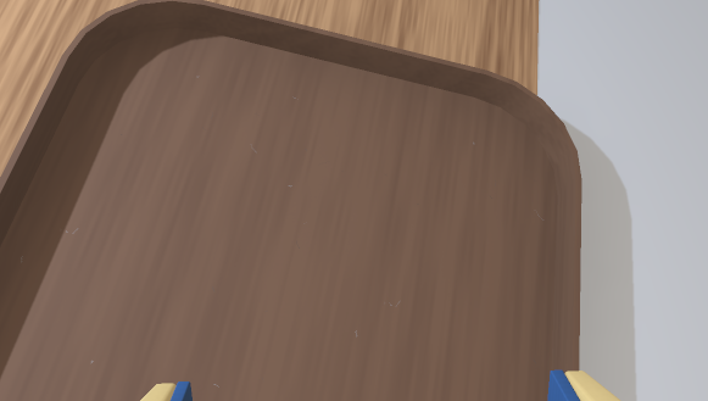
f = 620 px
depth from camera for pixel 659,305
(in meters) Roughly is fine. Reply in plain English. Pixel 659,305 is at a depth of 0.26m.
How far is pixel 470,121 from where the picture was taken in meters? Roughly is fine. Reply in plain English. The distance between the lens and pixel 470,121 is 0.29m.
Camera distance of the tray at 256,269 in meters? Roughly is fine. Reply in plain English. The tray at 256,269 has a depth from the camera of 0.24m.
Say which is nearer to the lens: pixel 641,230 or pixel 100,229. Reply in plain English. Between pixel 641,230 and pixel 100,229, the one that comes first in depth is pixel 100,229.
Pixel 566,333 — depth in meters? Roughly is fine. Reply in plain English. The depth of pixel 566,333 is 0.24m.
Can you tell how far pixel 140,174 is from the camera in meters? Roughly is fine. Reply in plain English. The distance between the lens and pixel 140,174 is 0.25m.
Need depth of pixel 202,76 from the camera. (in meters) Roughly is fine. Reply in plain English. Pixel 202,76 sits 0.27m from the camera.
